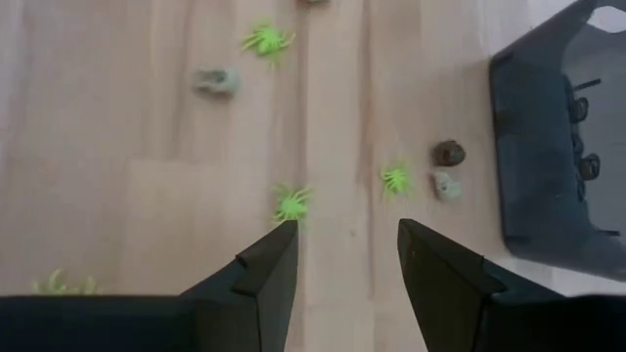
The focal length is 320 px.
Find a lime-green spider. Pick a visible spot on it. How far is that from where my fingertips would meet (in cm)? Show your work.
Where the fingertips would meet: at (346, 230), depth ≈ 10.9 cm
Lime-green spider: at (291, 210), depth ≈ 18.3 cm
Forward = object depth - fingertip depth = 18.3 - 10.9 = 7.4 cm
Right of the fingertips ≈ -2.4 cm
Down from the fingertips ≈ 0.1 cm
Straight-line distance = √(forward² + right² + down²) = √(7.4² + (-2.4)² + 0.1²) = 7.8 cm
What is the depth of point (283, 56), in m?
0.193
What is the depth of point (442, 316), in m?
0.075
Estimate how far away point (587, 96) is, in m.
0.309
